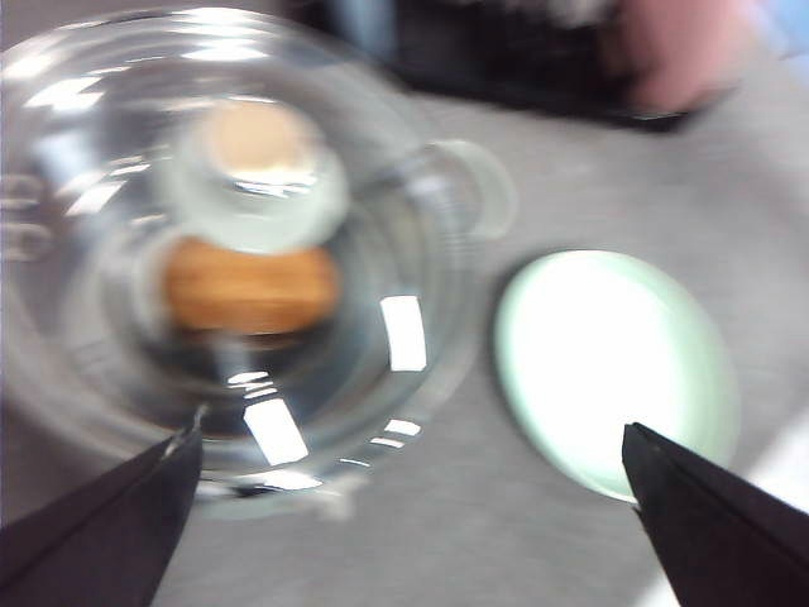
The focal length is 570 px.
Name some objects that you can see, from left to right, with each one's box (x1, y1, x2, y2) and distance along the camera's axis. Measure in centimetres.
- clear glass bowl: [3, 9, 512, 497], 28.8 cm
- light green plate: [494, 250, 738, 501], 48.3 cm

